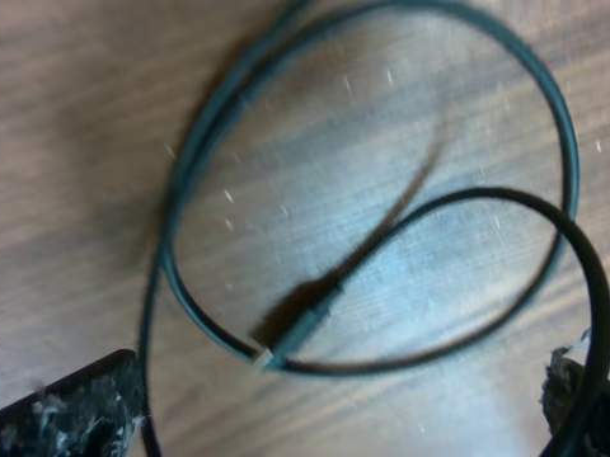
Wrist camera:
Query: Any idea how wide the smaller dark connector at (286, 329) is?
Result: approx. 0.018 m
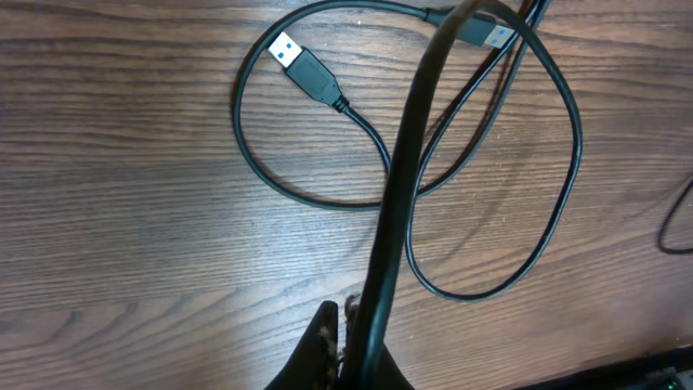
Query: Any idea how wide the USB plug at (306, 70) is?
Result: approx. 0.016 m
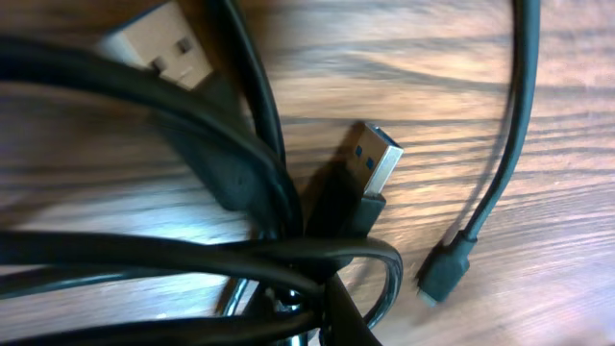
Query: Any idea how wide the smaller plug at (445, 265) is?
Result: approx. 0.014 m
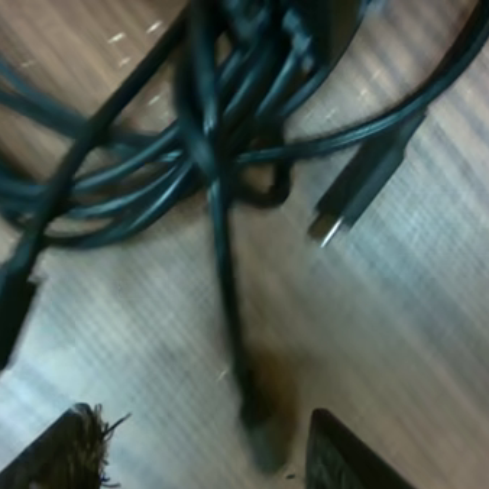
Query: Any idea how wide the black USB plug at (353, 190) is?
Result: approx. 0.011 m
